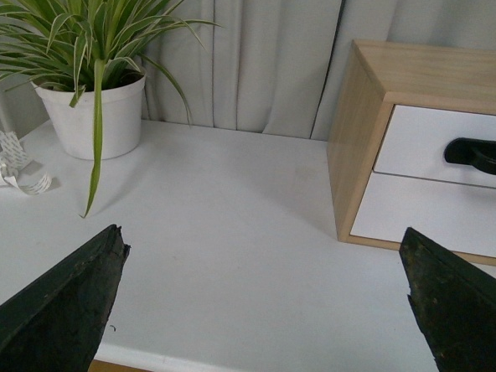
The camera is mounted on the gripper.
The distance from the fingertips to the drawer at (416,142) is 13 inches.
